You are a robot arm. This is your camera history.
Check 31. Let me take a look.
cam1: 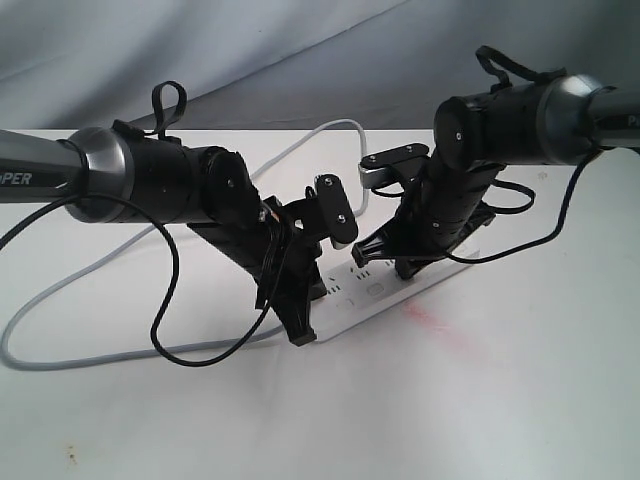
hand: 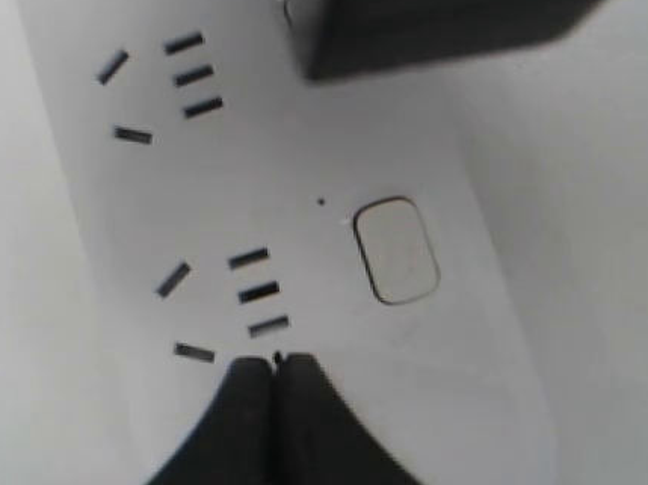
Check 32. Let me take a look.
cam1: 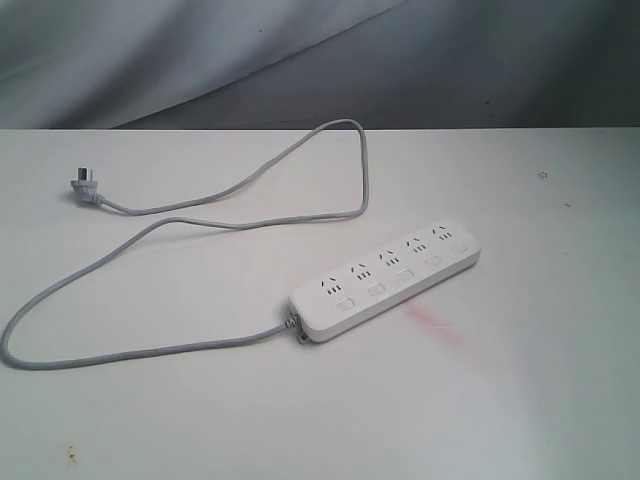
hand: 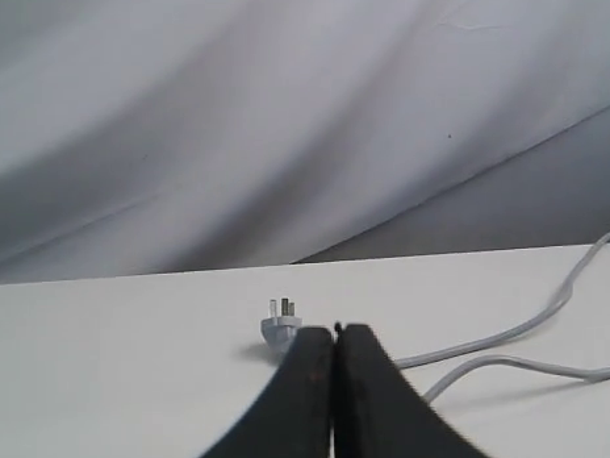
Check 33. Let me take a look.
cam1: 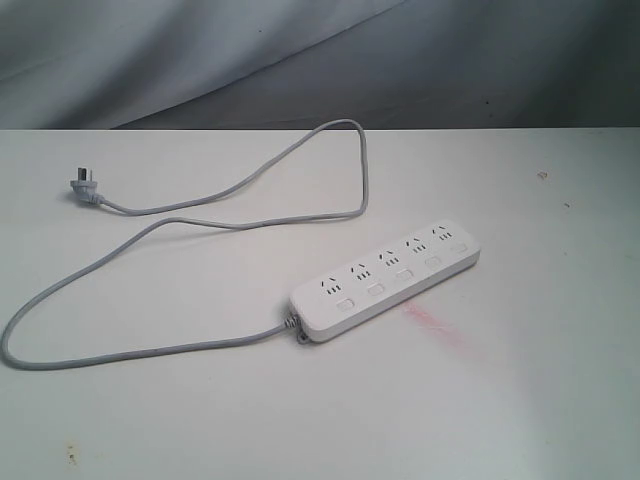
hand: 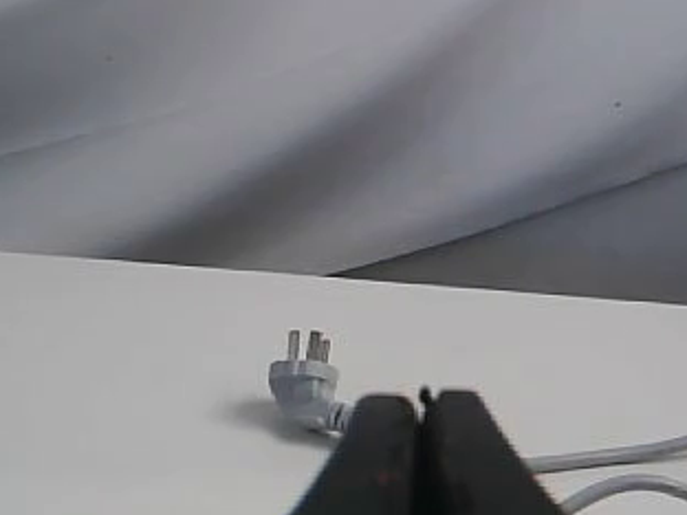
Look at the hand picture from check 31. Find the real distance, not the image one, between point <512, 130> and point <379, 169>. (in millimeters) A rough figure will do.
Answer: distance from point <512, 130> to point <379, 169> is roughly 29 millimeters
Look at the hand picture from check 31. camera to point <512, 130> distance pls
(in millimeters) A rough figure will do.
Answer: The photo places point <512, 130> at a depth of 148 millimeters.
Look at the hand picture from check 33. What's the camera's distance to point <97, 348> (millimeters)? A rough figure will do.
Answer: From where the picture was taken, point <97, 348> is about 617 millimeters away.
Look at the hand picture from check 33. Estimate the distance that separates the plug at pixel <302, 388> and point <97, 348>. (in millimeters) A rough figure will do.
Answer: Point <97, 348> lies at a distance from the plug at pixel <302, 388> of about 143 millimeters.
